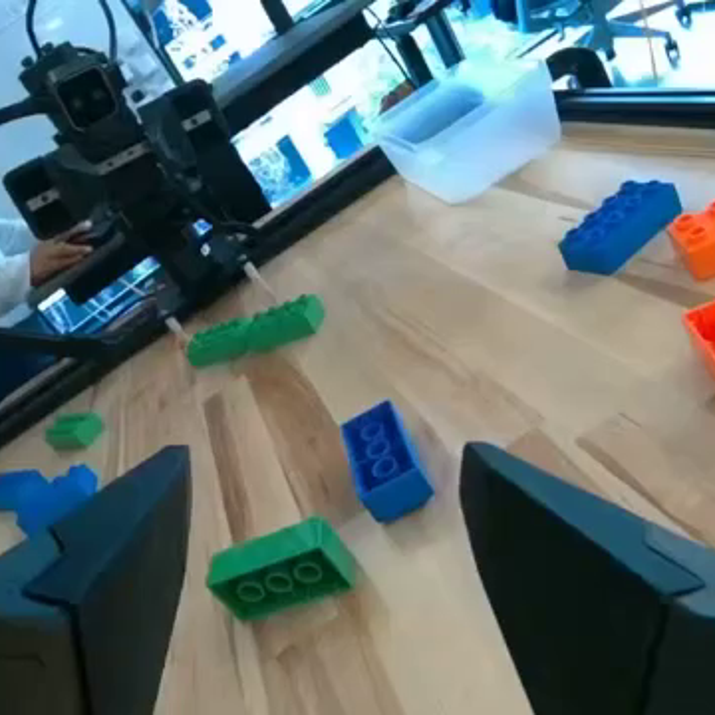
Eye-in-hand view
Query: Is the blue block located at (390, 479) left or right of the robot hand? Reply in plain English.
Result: With respect to the fingers, the blue block located at (390, 479) is located on the right.
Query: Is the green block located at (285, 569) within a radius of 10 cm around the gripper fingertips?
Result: no
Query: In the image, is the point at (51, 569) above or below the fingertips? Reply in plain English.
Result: The point at (51, 569) appears below the fingertips in the image.
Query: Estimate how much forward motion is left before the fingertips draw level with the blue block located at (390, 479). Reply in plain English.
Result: In the gripper's forward direction, the gap from the tips to the blue block located at (390, 479) measures 174 mm.
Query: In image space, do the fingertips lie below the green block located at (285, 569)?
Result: No.
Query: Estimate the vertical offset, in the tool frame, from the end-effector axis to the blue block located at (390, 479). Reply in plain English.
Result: The TCP, moving up or down in the gripper's own frame to center on the blue block located at (390, 479), needs to go 108 mm down.
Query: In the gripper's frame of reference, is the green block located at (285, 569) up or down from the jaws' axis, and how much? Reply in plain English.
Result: In the gripper's frame, the vertical correction needed to align with the green block located at (285, 569) is 140 mm down.
